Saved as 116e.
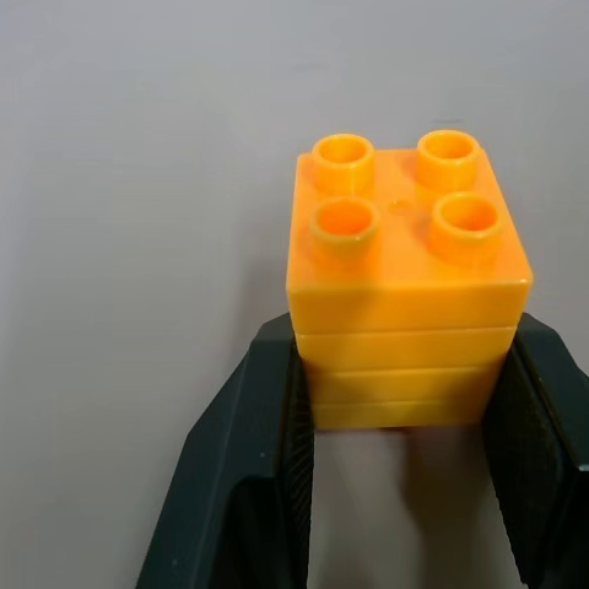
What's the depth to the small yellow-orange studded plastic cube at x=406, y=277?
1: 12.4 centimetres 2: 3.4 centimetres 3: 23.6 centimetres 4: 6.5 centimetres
4
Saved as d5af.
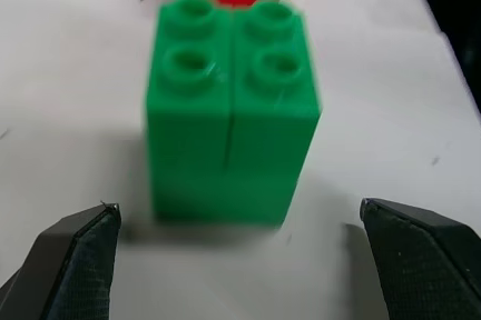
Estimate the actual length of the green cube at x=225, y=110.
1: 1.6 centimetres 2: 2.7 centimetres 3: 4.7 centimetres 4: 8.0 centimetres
3
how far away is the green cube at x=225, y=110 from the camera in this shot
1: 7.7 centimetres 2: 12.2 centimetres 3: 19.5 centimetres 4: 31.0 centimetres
1
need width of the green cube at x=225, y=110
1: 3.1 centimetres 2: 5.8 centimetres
1
